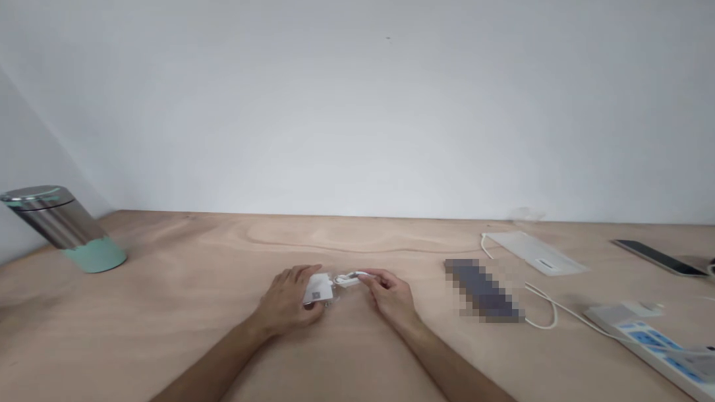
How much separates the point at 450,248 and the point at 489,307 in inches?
7.95

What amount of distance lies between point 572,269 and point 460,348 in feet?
1.519

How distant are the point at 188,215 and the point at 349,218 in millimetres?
503

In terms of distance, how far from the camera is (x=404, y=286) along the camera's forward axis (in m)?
0.361

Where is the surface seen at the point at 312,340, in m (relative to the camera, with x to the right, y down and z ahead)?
(-0.069, 0.280, 0.299)

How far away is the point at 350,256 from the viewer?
499 millimetres

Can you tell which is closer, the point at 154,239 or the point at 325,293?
the point at 325,293

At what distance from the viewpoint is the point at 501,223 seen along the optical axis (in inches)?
30.88

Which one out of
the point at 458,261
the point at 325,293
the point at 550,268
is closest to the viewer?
the point at 325,293

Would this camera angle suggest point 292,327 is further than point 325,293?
No

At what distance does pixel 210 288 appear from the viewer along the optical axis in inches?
14.45

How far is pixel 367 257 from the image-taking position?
19.81 inches

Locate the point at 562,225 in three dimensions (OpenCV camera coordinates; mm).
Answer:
(726, 119, 808)

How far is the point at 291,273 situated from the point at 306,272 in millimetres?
27

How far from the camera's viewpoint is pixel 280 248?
0.490 meters

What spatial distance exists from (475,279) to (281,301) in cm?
40.8

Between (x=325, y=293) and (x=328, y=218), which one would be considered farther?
(x=328, y=218)

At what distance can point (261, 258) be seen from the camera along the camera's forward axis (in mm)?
452

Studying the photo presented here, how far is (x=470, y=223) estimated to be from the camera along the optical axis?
751 mm

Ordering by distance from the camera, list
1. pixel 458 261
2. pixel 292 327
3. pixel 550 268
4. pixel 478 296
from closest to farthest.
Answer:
pixel 292 327 < pixel 478 296 < pixel 458 261 < pixel 550 268

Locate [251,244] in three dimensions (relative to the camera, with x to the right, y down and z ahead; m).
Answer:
(-0.264, 0.144, 0.489)

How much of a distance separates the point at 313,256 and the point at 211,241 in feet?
0.860

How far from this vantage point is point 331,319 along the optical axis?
335 mm
